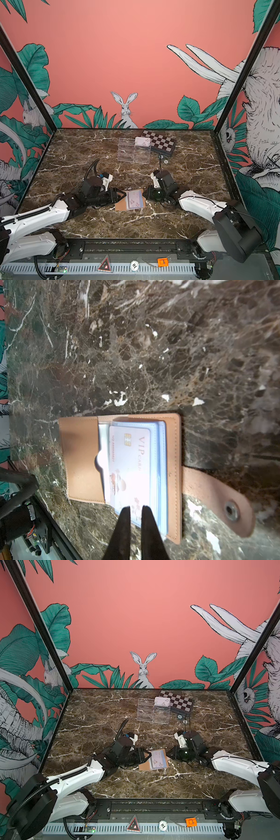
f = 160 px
nearer to end effector the opened card holder at x=81, y=454 vs the credit card at x=130, y=454: The credit card.
